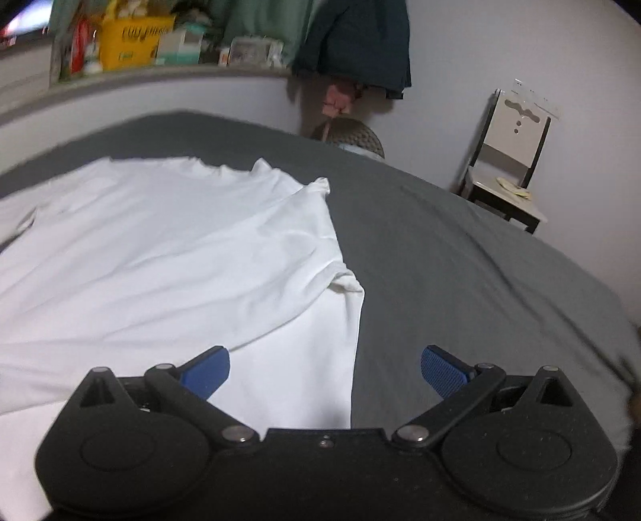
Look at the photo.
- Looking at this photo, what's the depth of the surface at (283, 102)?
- 1404 millimeters.
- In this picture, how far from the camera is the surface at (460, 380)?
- 93 millimeters.
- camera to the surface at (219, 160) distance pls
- 495 millimeters.
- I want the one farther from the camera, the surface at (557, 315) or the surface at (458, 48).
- The surface at (458, 48).
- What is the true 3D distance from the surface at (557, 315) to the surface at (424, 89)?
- 1576 millimeters.
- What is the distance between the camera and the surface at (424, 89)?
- 1427 millimeters.
